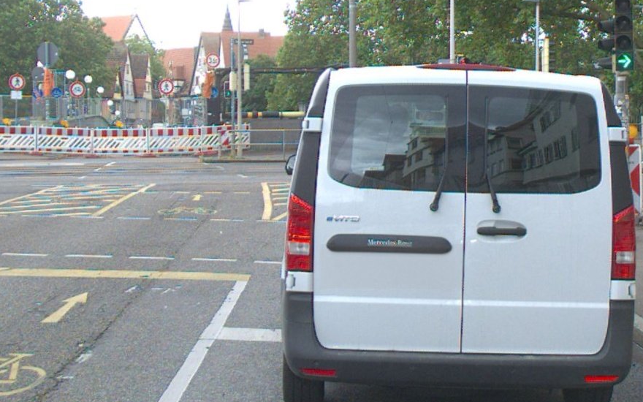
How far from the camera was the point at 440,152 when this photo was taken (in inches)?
227

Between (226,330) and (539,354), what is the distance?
371cm

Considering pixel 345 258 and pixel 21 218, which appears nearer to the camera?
pixel 345 258

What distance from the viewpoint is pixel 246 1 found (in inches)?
1585

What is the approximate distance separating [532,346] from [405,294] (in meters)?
0.68

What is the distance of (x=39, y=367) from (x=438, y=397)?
3159 mm

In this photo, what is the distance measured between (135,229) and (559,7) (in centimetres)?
3509

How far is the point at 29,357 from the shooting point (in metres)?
8.02

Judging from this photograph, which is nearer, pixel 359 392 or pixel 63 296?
pixel 359 392

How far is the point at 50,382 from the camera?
739cm

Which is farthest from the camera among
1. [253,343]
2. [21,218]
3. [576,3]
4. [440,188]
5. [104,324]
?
[576,3]

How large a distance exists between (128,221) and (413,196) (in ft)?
40.6

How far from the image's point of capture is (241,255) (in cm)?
1378

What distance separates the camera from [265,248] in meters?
14.6

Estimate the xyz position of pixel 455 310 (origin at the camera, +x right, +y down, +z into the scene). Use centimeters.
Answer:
(66, 51, 580)

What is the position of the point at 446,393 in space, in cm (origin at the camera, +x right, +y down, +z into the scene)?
(62, 91, 585)

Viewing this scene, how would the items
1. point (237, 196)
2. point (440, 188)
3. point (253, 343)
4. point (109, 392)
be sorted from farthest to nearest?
point (237, 196)
point (253, 343)
point (109, 392)
point (440, 188)

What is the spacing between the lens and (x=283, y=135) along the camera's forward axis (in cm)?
4840

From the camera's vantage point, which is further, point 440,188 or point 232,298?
point 232,298

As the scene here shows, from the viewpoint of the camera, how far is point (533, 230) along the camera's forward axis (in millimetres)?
5730

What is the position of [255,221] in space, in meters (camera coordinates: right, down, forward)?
(-0.99, 0.30, 17.92)

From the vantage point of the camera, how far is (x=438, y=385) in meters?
5.78

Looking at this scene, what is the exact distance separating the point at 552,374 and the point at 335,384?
1057mm
